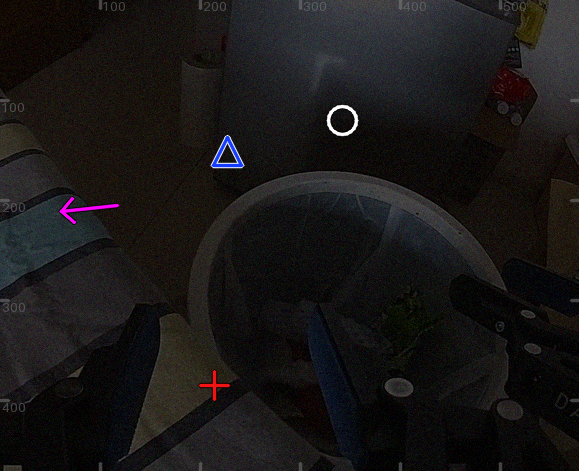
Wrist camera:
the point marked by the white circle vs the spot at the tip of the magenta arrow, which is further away The point marked by the white circle
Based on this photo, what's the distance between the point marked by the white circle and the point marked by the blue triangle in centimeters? 28.0 cm
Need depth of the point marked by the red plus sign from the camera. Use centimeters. 15.7 cm
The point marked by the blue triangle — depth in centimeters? 84.3 cm
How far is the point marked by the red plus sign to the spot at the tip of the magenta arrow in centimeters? 13.2 cm
